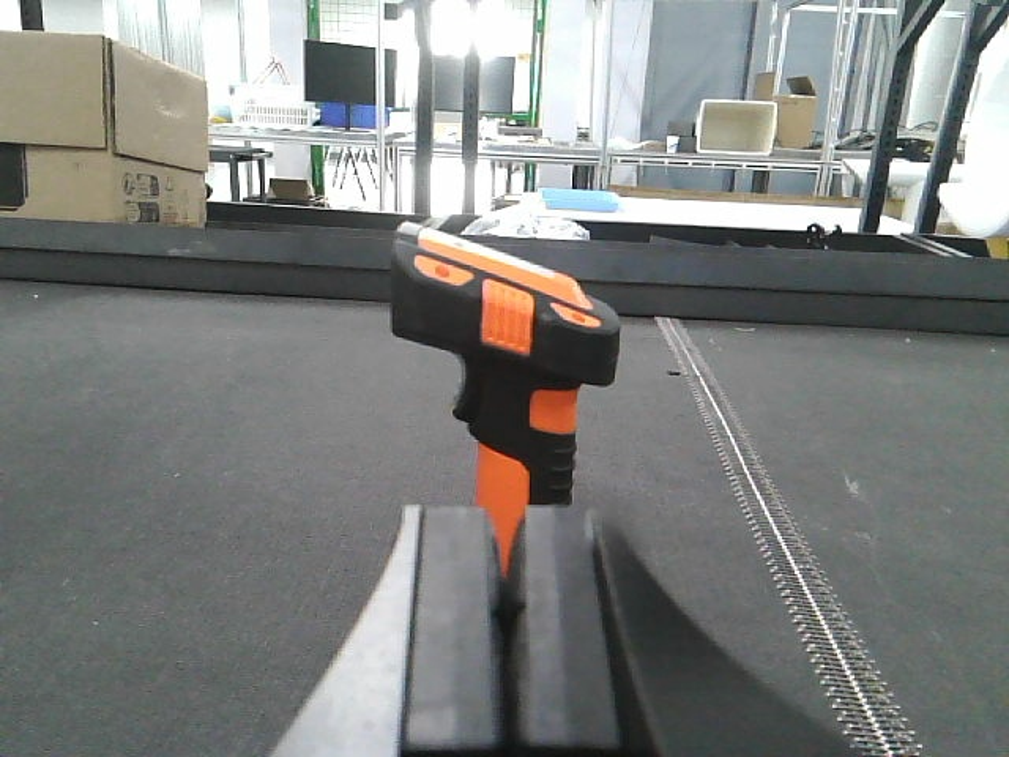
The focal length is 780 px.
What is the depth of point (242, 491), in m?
0.496
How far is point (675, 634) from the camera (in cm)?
9.3
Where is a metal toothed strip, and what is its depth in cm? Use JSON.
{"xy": [871, 718], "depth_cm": 33.1}
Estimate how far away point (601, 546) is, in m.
0.111
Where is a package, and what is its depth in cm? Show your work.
Location: (103, 125)
Endpoints: (98, 220), (107, 40)
Apparent span = √((107 - 98)² + (220 - 40)²) = 180 px
Real span ≈ 21.3 cm
Depth = focal length × real span / apparent span = 780 × 21.3 / 180 = 92.3 cm
